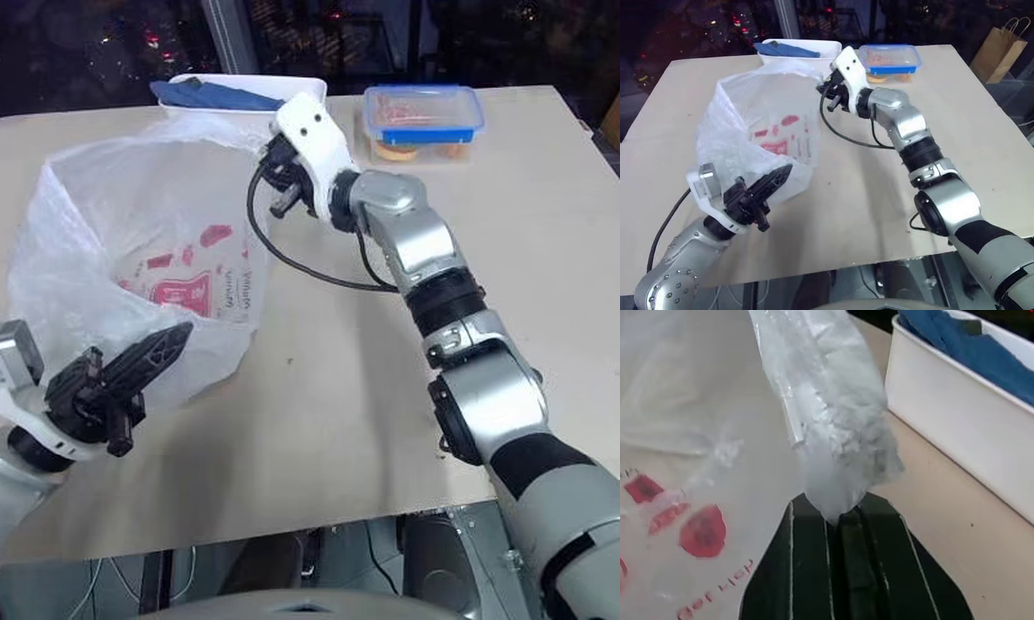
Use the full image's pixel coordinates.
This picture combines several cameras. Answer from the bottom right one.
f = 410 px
Looking at this photo, what's the depth of the folded blue cloth located at 983,352? Roughly is fine.
0.37 m.
Less than 0.7 m from the camera: is that where point 1030,393 is? Reply YES or NO.
YES.
What's the depth to point 978,459? Roughly is fine.
0.37 m.
What's the z-distance of point 827,569 from the camera? Roughly is fine.
0.06 m.
How far off is the folded blue cloth located at 983,352 from point 978,459? Roughly is fine.
0.09 m.
Guess how far point 838,541 is from the lens. Roughly is fine.
0.07 m.
